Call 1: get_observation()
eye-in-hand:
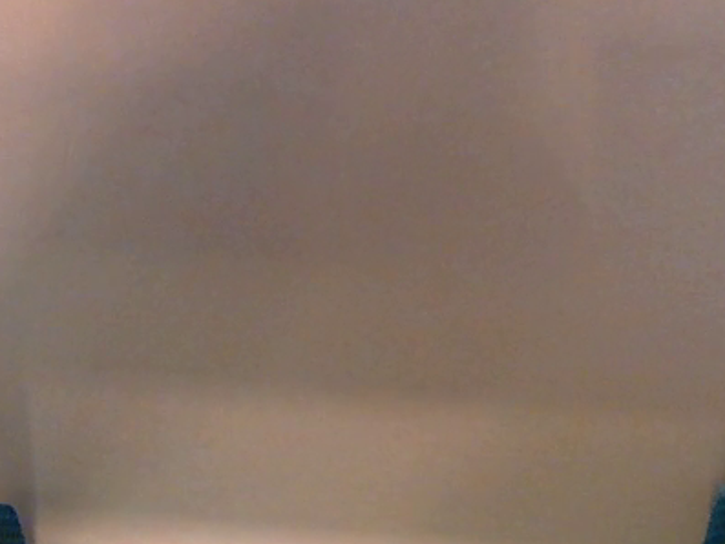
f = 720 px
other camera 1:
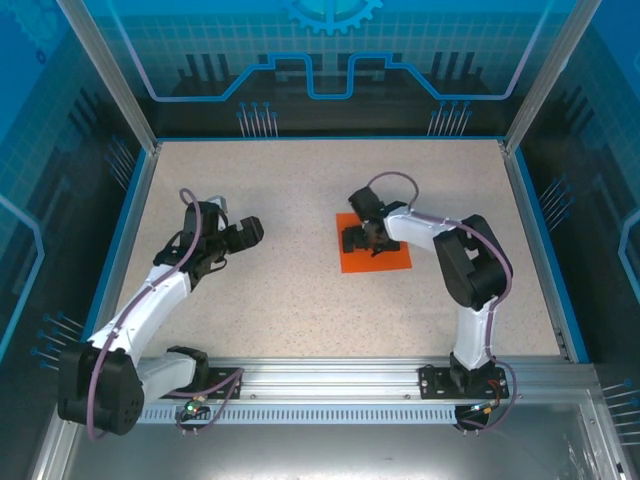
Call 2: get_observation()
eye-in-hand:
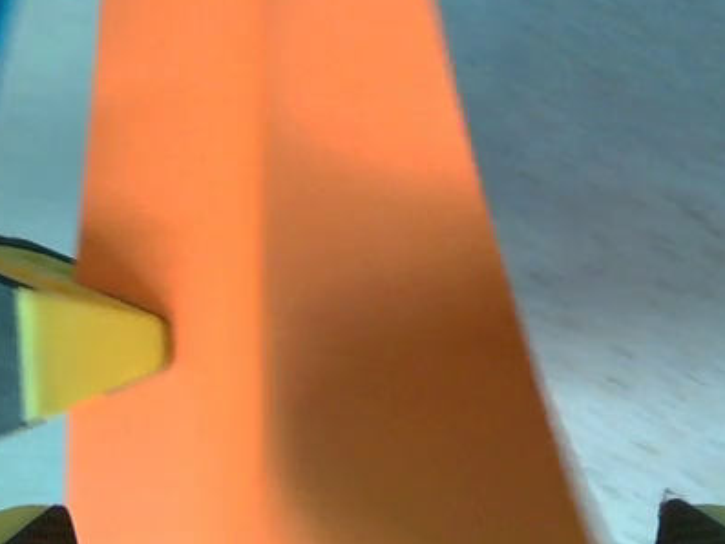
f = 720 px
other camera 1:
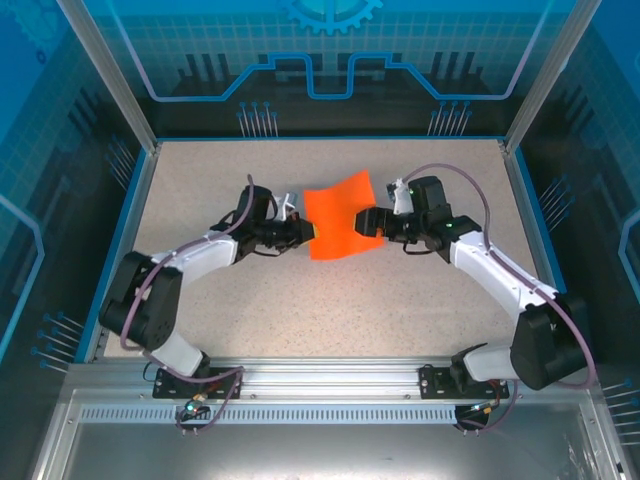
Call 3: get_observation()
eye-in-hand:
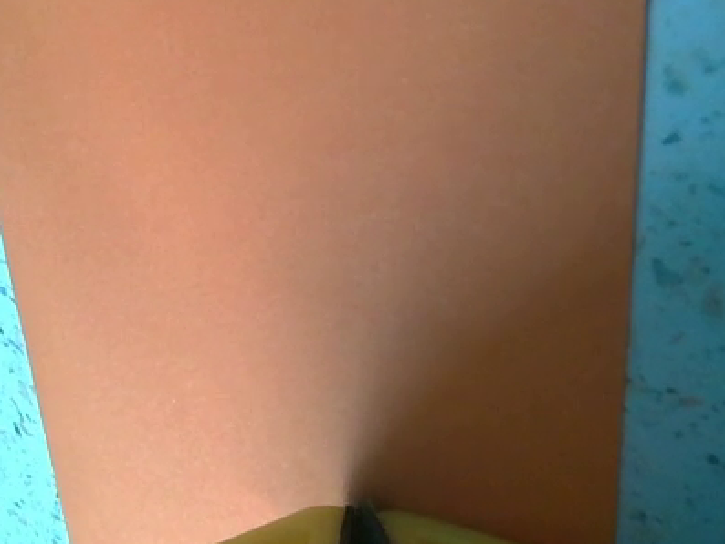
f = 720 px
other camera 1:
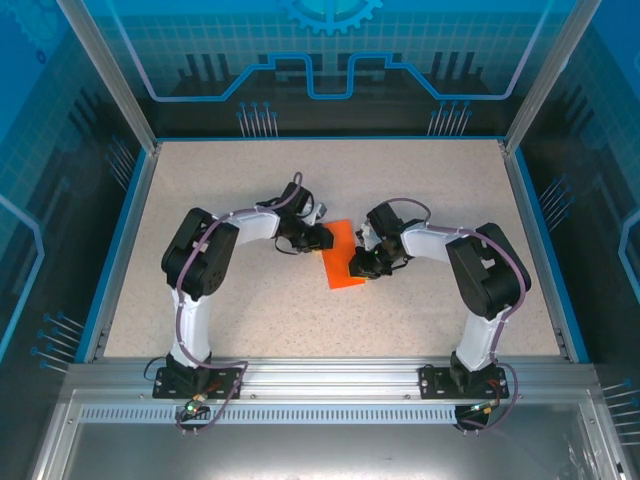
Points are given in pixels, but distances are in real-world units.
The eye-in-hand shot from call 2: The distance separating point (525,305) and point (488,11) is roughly 5.0 in.
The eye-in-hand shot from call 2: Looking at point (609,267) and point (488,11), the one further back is point (488,11).
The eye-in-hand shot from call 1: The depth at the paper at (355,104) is 3.4 in.
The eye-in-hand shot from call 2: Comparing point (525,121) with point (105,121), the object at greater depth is point (525,121).
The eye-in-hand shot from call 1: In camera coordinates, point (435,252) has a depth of 3.5 in.
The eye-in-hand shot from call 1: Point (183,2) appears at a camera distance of 3.4 in.
